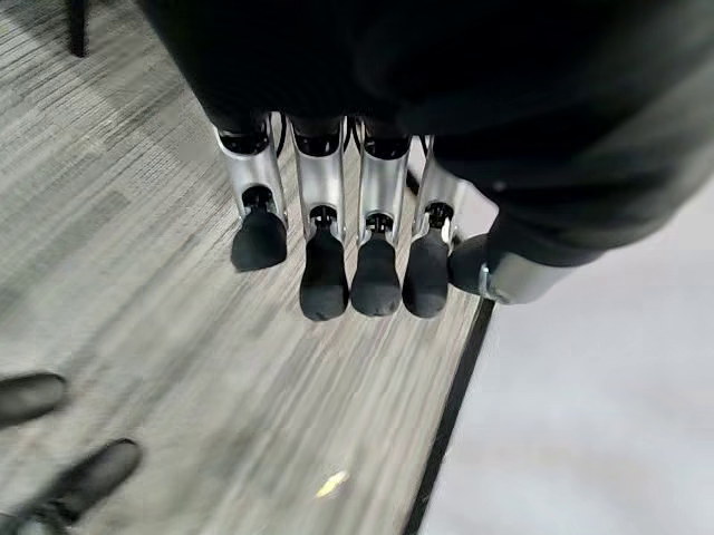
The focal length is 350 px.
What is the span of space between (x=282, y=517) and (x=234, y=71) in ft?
2.592

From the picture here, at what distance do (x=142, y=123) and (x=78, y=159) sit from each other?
13.5cm

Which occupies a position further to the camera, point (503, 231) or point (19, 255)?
point (19, 255)

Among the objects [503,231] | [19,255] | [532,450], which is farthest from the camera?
[532,450]

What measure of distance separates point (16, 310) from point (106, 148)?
0.987 ft

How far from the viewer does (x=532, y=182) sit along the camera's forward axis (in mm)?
66

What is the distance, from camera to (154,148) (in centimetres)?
66.0

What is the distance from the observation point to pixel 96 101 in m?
0.613

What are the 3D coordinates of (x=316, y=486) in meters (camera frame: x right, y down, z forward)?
(-0.102, 0.419, 0.736)

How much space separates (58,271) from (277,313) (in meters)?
0.361

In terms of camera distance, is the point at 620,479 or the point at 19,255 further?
the point at 620,479

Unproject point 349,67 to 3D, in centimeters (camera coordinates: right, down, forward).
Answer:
(-0.4, -5.1, 8.1)

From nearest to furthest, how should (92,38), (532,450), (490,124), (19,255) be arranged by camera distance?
1. (490,124)
2. (19,255)
3. (92,38)
4. (532,450)

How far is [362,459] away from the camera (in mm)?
819

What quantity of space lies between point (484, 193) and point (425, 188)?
0.055 metres

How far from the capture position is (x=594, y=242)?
74 mm

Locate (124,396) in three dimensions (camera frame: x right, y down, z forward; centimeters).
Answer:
(-38.4, 17.4, 55.9)

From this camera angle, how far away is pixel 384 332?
0.939 metres

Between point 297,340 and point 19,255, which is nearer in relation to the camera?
point 19,255

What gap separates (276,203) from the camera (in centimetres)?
12.6

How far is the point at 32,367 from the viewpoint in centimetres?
49.7

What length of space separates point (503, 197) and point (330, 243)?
77 millimetres

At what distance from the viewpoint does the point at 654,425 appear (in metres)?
0.689
